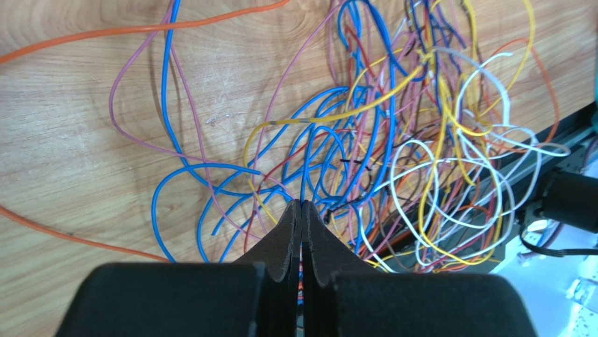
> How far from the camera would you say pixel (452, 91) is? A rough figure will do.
25 cm
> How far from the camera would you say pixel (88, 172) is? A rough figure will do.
13 cm
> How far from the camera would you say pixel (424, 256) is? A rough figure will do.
29 cm
